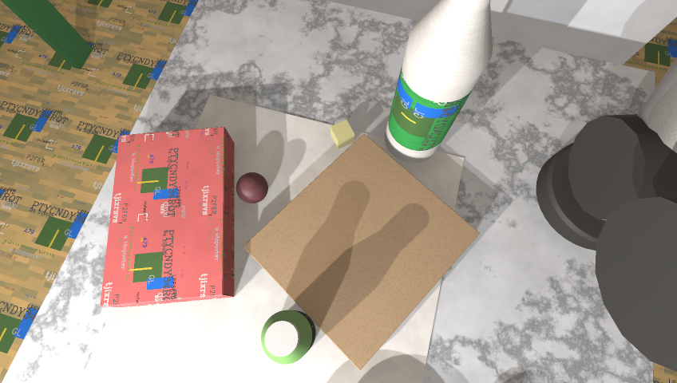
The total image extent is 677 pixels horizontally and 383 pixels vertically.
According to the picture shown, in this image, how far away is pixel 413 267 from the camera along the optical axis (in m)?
0.423

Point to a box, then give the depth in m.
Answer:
(171, 219), 0.424 m

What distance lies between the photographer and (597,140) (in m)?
0.381

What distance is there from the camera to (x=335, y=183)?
45.6 cm

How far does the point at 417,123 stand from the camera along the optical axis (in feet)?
1.311

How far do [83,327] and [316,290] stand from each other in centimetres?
28.1

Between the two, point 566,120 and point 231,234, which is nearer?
point 231,234

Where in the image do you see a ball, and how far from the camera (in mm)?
[251, 187], 445 mm

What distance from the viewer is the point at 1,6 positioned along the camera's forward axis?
1575 mm

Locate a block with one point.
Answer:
[342, 134]

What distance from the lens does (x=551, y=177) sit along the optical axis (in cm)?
45.5

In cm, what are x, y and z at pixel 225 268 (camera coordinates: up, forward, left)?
(-8.7, 41.5, 12.8)

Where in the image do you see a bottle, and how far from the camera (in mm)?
(287, 336), 328 mm

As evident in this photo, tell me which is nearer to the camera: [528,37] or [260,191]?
[260,191]

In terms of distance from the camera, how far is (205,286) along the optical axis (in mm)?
400

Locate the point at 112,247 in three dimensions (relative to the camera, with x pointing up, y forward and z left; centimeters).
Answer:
(-6.4, 41.3, 25.6)

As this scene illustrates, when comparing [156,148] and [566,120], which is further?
[566,120]

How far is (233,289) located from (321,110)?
26.9 cm

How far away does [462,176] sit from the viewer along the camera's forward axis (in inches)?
19.36

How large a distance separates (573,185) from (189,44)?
0.564 m

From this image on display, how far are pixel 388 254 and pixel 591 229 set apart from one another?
24.2 cm
